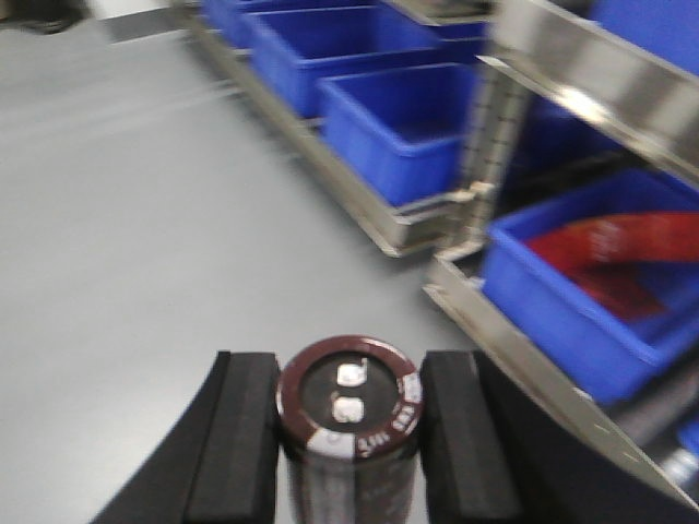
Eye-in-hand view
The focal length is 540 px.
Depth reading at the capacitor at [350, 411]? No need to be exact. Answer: Approximately 0.1m.
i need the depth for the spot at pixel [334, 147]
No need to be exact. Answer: Approximately 1.3m.
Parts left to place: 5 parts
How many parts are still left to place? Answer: There are 5 parts left to place.
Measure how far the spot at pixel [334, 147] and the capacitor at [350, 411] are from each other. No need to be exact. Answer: Approximately 1.2m.
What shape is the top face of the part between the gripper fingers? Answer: Its top face is round.
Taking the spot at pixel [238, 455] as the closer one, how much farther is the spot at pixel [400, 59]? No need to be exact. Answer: Approximately 1.4m.
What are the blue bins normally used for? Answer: They're normally used for storing and sorting parts.
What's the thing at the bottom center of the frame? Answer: A dark cylindrical capacitor
